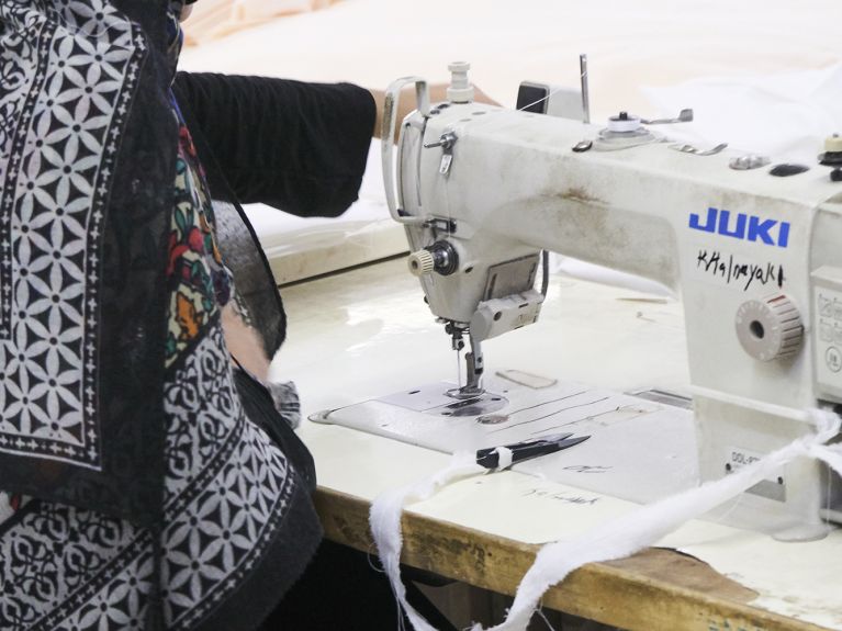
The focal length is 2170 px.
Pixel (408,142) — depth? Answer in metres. approx. 2.0 meters
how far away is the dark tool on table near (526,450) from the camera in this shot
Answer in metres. approx. 1.9 meters
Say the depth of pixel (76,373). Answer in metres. approx. 1.6 meters
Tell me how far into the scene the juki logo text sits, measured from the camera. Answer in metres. approx. 1.7 meters
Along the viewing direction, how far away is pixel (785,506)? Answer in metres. approx. 1.7 meters
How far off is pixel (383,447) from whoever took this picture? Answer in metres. approx. 2.0 meters
